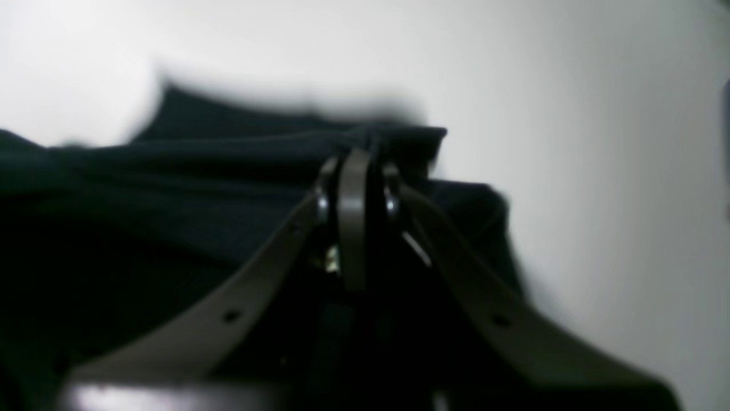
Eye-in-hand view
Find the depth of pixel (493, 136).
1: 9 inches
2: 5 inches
1
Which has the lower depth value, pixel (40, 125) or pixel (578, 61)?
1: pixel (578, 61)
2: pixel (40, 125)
2
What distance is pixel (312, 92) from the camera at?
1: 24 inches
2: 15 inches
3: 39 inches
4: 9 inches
4
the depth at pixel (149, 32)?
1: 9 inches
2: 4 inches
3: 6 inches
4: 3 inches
1
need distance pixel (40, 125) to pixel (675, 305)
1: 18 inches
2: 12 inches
1
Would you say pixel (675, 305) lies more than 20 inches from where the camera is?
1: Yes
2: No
2
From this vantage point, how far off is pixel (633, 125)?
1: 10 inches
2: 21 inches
1
